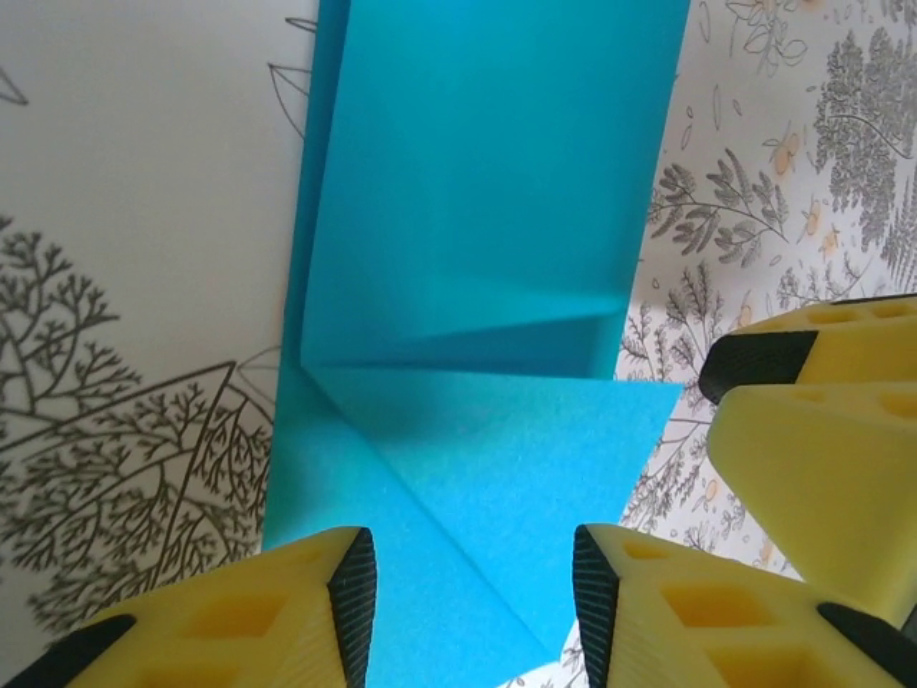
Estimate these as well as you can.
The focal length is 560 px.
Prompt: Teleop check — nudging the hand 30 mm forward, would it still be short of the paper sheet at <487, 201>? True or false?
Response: true

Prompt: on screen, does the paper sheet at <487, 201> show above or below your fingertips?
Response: above

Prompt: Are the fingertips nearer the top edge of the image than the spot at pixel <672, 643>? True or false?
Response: true

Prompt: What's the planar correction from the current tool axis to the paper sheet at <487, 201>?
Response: 3 mm to the right, 48 mm up

